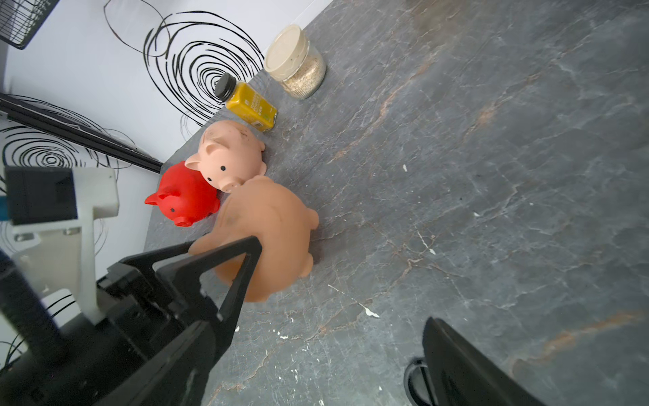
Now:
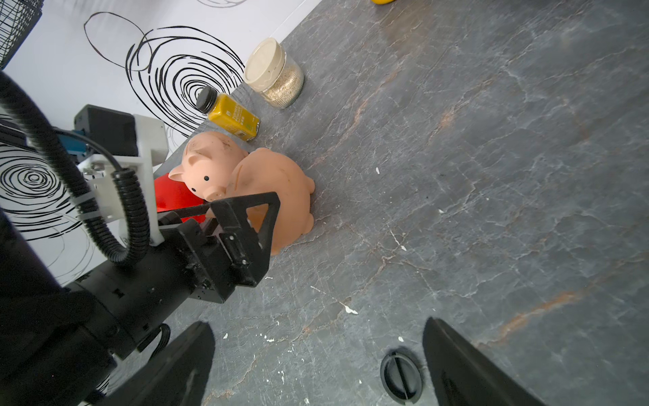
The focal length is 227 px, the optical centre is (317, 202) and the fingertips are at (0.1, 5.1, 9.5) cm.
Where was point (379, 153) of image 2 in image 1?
[407, 149]
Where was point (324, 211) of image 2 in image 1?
[344, 208]
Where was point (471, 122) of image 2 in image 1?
[514, 119]
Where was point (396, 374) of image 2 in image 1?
[421, 384]
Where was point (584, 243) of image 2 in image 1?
[647, 258]
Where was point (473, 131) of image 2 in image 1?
[516, 129]
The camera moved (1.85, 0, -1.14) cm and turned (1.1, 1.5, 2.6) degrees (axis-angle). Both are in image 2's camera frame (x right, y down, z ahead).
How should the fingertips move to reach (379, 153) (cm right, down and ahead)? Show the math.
Same point in image 1: (407, 149)
Lens distortion: small, but non-square pixels can throw off triangulation
Depth by eye ≈ 27.7 cm
Right of the camera ≈ 7.5 cm
Down from the camera ≈ -5.5 cm
Offset = (right, down, depth) - fingertips = (7.5, -5.5, 27.7) - (0.1, 5.1, 9.5) = (7.4, -10.6, 18.2) cm
Between the fingers? no
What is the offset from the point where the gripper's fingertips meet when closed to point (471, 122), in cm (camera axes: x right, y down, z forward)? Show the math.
Same point in image 1: (514, 119)
Lens distortion: small
With the camera's turn undone = (514, 119) rotated by (-1.1, -1.5, -2.6) degrees = (499, 117)
Parallax in x = 499 - 471 = 28 px
Pixels from centre = 499 - 317 = 182 px
Depth = (focal length · move right - pixels from centre · move ahead) / parallax = (227 · 1.85 - 182 · (-1.14)) / 28 = (419.95 - (-207.48)) / 28 = 627.43 / 28 = 22.4 cm
Right of the camera ≈ 15.2 cm
Down from the camera ≈ -7.4 cm
Offset = (right, down, depth) - fingertips = (15.2, -7.4, 22.4) - (0.1, 5.1, 9.5) = (15.1, -12.5, 12.9) cm
Between the fingers? no
